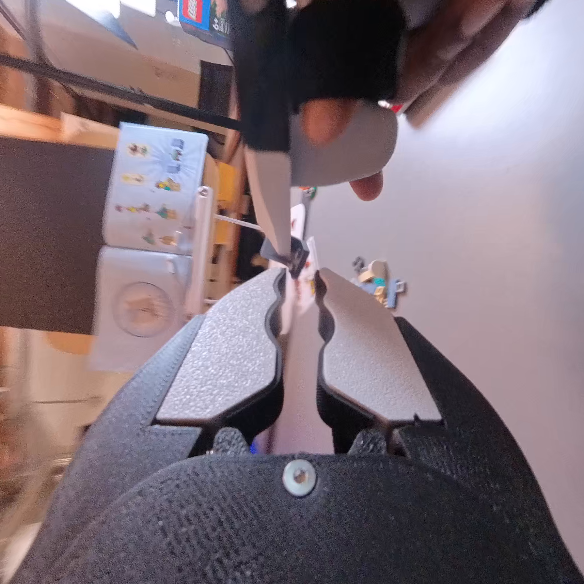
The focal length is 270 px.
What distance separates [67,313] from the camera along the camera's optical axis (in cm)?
42.7

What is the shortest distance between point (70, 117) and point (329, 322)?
9.728 feet

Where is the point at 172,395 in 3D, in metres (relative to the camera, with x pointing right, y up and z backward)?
(-0.029, -0.026, -0.070)

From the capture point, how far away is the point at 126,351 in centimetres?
42.3

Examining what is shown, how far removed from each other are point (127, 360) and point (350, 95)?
1.517ft

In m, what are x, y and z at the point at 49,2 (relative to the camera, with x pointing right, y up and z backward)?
(-2.634, 3.152, -3.079)

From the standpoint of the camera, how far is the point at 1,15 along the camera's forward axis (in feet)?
9.97

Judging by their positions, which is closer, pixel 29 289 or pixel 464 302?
pixel 464 302

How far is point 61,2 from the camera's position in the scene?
3296 millimetres

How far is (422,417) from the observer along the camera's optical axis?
0.06m

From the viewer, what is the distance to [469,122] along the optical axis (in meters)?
0.18

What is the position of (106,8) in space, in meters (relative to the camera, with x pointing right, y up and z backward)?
(-0.325, 0.500, -0.493)

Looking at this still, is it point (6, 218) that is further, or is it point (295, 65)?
point (6, 218)

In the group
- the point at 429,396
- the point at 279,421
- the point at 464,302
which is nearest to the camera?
the point at 429,396

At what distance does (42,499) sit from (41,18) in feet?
19.38

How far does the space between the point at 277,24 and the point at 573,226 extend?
14.9 centimetres

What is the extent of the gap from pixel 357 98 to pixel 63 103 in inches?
219.83

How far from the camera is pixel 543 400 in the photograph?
127 millimetres

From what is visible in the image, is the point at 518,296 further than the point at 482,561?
Yes

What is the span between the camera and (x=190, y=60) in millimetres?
3841

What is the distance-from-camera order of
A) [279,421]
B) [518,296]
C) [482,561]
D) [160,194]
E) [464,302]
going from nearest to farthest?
[482,561], [518,296], [464,302], [160,194], [279,421]

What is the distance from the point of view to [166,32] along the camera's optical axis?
3661 mm

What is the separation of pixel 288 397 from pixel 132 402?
0.40 m
